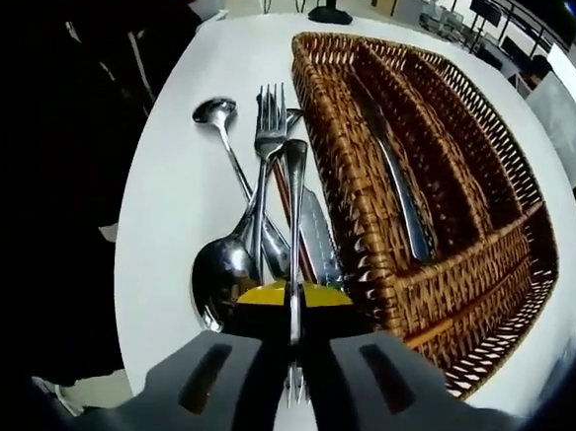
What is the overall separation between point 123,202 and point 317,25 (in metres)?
0.460

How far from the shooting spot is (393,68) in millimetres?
212

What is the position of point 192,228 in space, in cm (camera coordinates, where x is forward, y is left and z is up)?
(14.2, 7.0, -1.1)

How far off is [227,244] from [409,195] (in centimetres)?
14.0

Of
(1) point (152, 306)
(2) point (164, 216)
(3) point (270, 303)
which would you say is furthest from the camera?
(2) point (164, 216)

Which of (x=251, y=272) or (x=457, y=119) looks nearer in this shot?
(x=251, y=272)

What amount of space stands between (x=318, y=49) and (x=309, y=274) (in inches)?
9.45

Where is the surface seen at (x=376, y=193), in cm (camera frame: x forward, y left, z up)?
(14.8, -6.7, 1.6)

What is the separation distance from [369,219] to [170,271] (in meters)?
0.133

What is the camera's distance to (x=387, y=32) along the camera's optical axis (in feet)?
1.012

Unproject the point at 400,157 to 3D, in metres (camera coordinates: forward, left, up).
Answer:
(0.158, -0.098, 0.049)

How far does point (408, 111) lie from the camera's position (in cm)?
14.3

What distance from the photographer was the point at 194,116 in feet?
0.575

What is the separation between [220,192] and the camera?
0.498 feet

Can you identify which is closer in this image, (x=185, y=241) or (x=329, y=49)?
(x=185, y=241)

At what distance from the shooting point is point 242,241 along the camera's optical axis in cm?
13.6

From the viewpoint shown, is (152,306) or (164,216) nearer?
(152,306)

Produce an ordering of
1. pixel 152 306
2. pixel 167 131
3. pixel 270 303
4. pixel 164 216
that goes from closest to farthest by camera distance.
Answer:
pixel 270 303 → pixel 152 306 → pixel 164 216 → pixel 167 131

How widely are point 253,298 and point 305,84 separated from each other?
0.557 feet

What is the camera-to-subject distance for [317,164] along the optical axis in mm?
158

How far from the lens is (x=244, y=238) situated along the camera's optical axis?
137 millimetres

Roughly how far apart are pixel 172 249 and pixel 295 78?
0.664ft

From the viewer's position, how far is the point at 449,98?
155 millimetres
